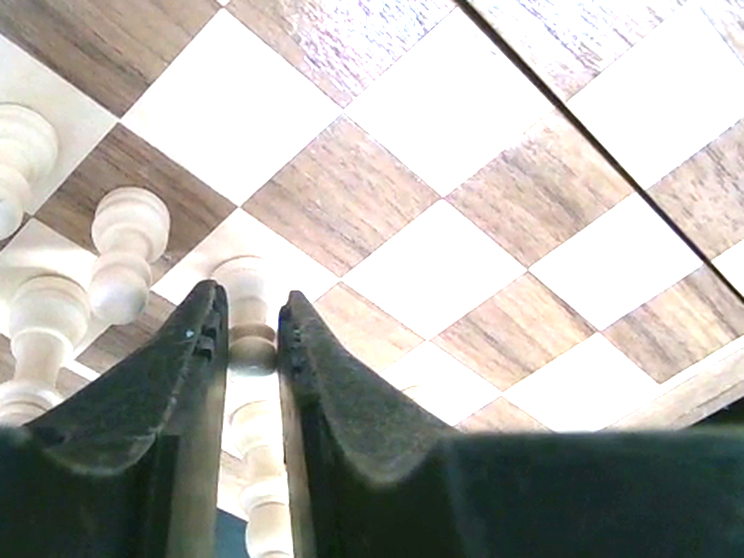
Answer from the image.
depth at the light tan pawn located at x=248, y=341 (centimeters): 14.5
